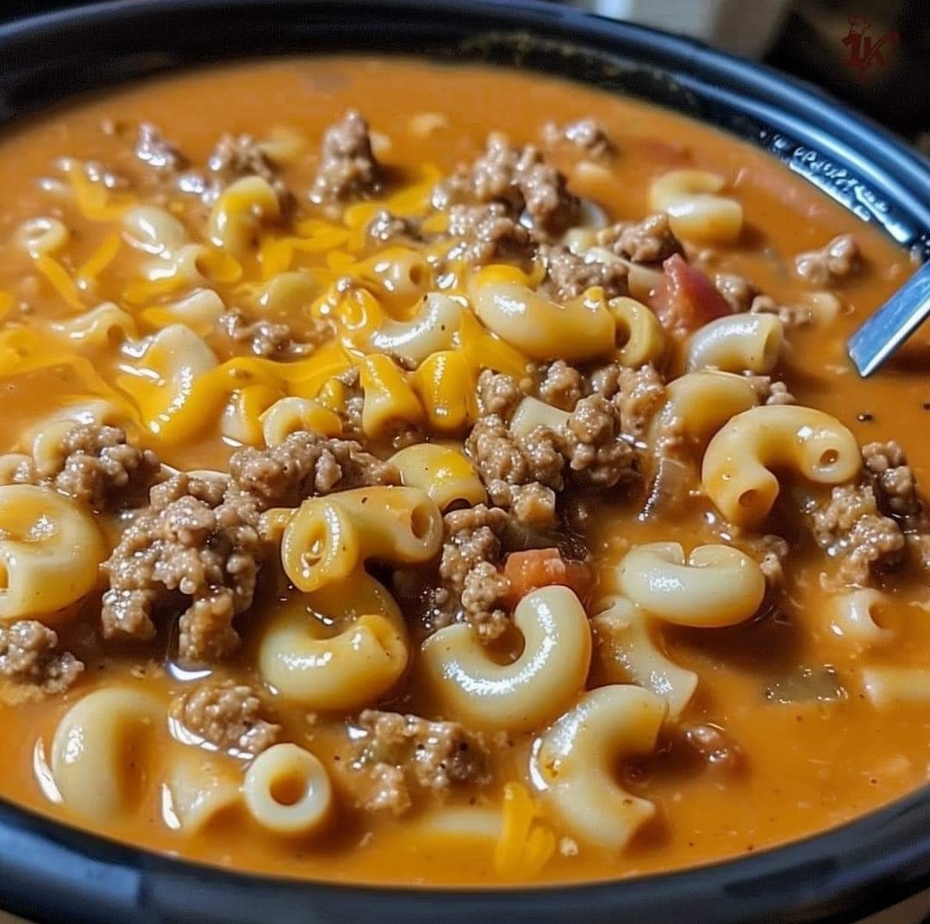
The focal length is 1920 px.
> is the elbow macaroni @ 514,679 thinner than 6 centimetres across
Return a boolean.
true
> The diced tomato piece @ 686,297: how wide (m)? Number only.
0.013
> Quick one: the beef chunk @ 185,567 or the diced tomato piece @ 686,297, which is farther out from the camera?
diced tomato piece
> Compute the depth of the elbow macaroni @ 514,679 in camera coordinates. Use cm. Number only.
29.9
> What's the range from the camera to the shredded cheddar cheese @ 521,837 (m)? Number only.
0.284
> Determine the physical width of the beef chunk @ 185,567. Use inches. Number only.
1.1
